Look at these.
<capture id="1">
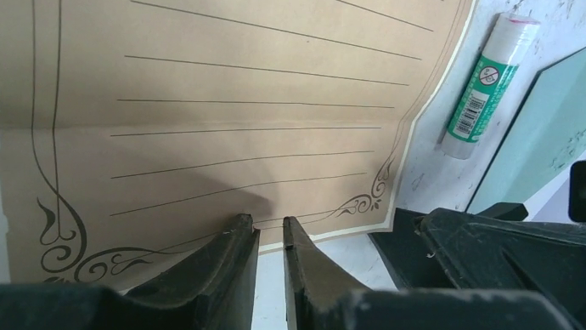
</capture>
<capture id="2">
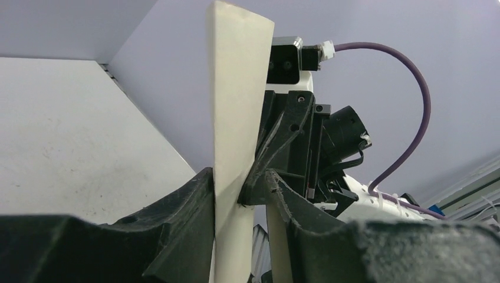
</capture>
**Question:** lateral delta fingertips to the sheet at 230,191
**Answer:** 0.2in left.

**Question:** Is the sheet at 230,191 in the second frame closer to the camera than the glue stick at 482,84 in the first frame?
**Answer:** Yep.

